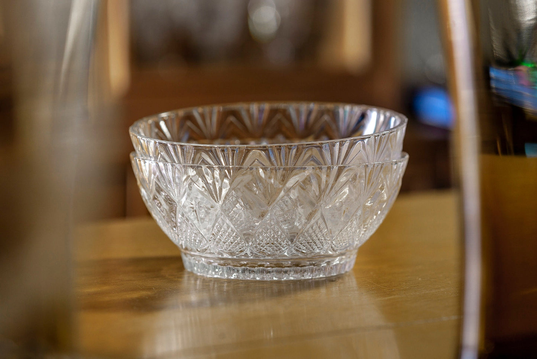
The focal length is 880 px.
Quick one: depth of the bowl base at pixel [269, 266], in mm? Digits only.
405

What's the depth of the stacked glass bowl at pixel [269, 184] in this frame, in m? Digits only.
0.383

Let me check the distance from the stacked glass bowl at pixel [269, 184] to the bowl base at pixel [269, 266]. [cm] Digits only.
4.4

